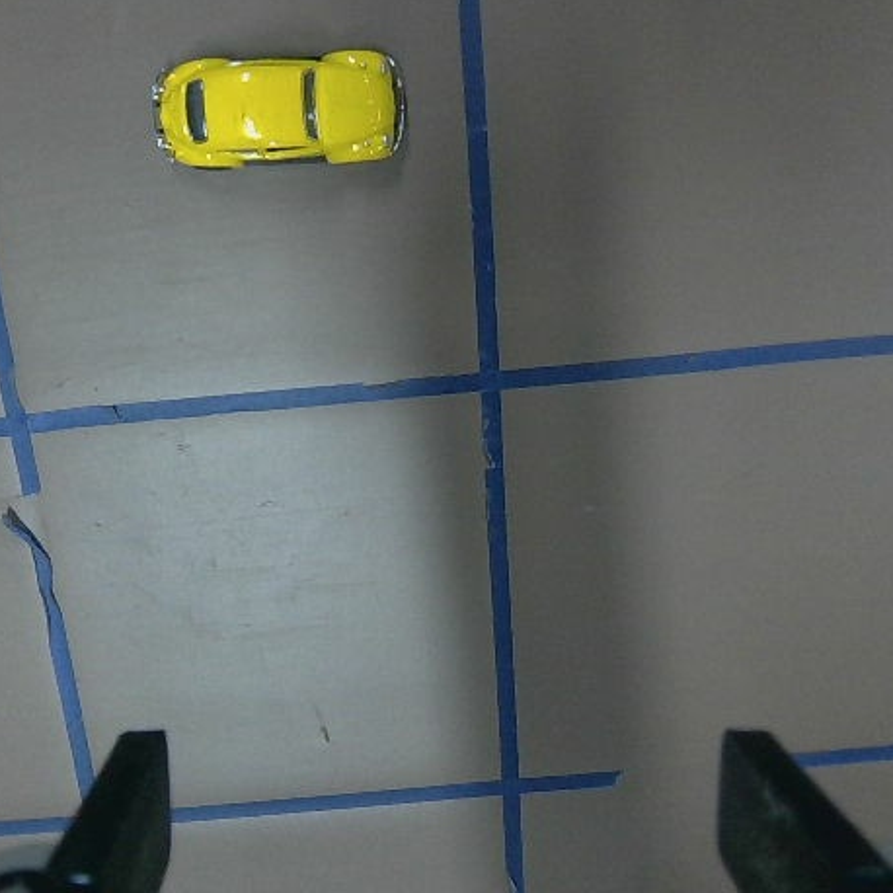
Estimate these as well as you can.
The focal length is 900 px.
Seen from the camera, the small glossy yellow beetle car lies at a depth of 394 mm.
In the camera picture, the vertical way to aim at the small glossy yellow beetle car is up.
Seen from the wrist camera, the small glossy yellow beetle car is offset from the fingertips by 76 mm left.
